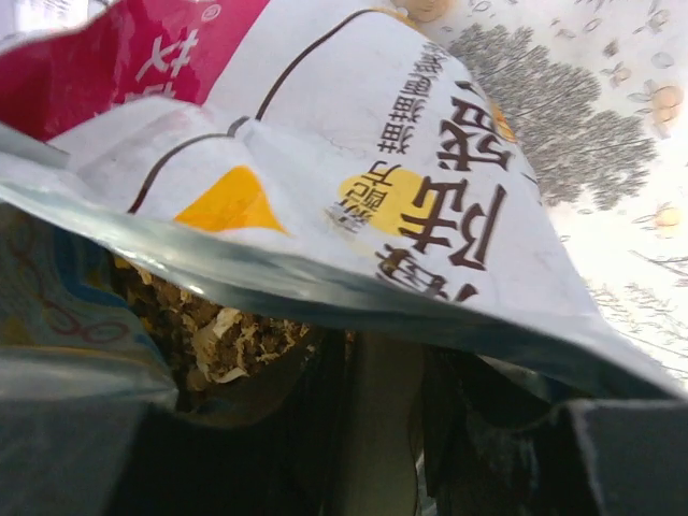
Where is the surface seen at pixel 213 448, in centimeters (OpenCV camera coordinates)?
(-1.2, 1.8, 4.4)

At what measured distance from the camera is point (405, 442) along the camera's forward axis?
12.1cm

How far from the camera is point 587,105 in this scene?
0.238 meters

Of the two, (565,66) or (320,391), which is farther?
(565,66)

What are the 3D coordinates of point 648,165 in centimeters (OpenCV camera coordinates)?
(15.8, -4.9, 22.9)

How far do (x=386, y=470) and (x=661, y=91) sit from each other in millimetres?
226

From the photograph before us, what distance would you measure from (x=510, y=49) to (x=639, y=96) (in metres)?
0.072

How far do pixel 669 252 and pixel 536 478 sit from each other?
249mm

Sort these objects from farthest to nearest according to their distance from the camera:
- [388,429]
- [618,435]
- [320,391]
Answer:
[388,429]
[320,391]
[618,435]

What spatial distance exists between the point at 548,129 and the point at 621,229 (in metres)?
0.068

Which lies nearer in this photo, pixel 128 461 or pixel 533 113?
pixel 128 461

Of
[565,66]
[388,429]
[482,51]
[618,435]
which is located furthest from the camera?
[482,51]

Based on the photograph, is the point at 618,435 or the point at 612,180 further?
the point at 612,180

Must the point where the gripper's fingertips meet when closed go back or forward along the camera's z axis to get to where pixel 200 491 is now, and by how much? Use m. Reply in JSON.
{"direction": "back", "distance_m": 0.106}

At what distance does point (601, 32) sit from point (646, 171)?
2.95 inches

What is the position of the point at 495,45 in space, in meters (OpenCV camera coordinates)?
(0.085, -0.119, 0.255)

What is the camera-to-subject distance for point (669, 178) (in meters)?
0.225

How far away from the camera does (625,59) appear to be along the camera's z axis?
224mm

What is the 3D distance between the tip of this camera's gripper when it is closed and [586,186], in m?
0.168

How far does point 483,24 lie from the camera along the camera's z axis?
0.256 metres

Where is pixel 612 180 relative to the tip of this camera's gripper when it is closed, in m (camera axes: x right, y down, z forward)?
(0.133, -0.062, 0.091)

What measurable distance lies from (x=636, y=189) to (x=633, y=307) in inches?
2.61

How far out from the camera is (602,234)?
0.248 m

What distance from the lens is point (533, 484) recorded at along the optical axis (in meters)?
0.040

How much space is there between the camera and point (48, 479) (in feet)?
0.104

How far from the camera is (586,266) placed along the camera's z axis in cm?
25.6

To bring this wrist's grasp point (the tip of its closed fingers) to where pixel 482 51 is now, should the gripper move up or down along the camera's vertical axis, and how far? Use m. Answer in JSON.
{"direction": "up", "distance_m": 0.138}
